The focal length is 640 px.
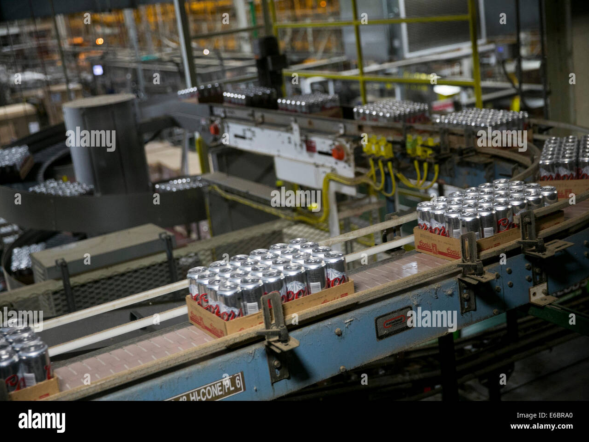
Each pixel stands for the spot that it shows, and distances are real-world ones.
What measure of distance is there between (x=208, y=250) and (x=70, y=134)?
3.39 metres

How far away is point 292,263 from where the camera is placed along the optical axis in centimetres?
294

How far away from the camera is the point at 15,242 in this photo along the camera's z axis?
8491mm

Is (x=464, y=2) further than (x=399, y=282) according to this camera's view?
Yes

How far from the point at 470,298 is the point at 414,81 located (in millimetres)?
5236

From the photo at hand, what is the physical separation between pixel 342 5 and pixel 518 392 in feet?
27.6

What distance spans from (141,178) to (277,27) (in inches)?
134

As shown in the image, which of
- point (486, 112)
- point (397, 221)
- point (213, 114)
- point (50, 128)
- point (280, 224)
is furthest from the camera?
point (50, 128)

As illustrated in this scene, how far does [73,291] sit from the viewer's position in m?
5.85

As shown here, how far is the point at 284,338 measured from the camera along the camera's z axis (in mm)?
2658

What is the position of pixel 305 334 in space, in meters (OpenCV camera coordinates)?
(0.05, 0.48, 2.77)

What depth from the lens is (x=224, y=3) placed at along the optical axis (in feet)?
75.3

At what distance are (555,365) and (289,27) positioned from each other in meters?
6.54

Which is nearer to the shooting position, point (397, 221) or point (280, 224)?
point (397, 221)

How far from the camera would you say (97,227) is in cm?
787

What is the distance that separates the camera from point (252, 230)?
23.1ft

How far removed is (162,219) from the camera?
325 inches

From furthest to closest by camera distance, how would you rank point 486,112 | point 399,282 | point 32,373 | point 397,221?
1. point 486,112
2. point 397,221
3. point 399,282
4. point 32,373

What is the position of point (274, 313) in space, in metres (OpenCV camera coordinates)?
(-0.08, 0.38, 2.67)

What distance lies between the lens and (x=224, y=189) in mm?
8377

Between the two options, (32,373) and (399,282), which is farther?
(399,282)

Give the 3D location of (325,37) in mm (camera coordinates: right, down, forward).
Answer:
(989, -5778, 20280)

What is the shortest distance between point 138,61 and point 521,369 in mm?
10639
